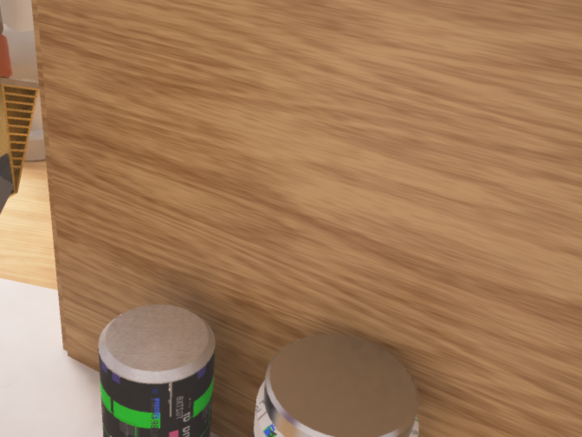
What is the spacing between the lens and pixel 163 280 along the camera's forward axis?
0.43m

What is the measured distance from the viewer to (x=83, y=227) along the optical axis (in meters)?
0.45

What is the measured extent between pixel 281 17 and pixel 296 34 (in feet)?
0.04

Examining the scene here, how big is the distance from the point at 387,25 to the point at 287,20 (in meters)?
0.05

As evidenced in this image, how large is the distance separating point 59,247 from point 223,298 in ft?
0.47

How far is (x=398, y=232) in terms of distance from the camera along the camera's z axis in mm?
332

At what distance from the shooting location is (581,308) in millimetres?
304

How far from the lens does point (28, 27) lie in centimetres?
75.6

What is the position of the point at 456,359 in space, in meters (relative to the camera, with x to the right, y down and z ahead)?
(0.086, 0.073, 0.346)

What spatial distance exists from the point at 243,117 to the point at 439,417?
0.20 metres

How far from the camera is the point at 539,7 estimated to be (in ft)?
0.86

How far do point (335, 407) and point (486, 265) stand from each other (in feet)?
0.32

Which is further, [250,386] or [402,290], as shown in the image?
[250,386]

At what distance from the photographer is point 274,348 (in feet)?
1.33

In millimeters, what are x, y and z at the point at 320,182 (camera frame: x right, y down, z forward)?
(15, -19, 342)

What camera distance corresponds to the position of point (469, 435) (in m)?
0.36

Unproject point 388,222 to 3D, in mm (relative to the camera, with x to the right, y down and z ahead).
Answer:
(49, 2, 333)

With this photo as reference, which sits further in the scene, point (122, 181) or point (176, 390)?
point (122, 181)

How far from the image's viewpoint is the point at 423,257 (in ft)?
1.09

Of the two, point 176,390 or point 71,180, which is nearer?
point 176,390

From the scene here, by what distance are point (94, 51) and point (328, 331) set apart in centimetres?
21.1
